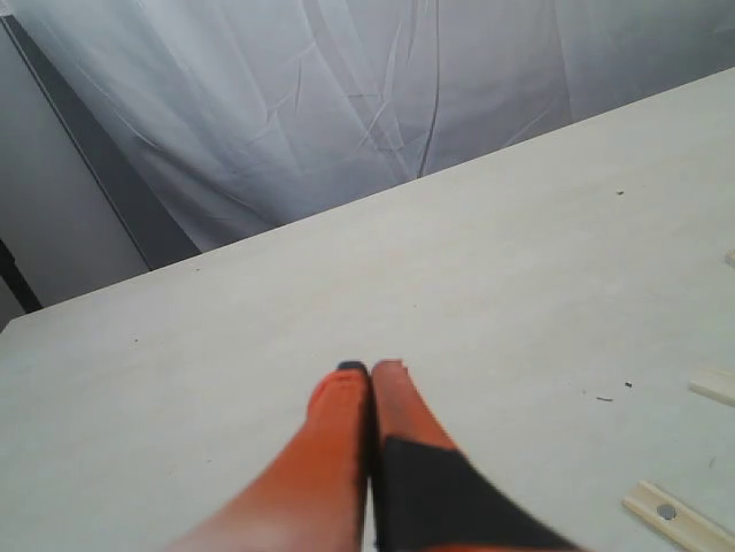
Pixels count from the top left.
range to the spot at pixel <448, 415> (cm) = 35.9
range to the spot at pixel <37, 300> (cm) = 95.2
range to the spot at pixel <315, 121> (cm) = 79.7
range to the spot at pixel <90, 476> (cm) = 41.8
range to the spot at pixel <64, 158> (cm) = 95.7
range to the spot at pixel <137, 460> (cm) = 41.6
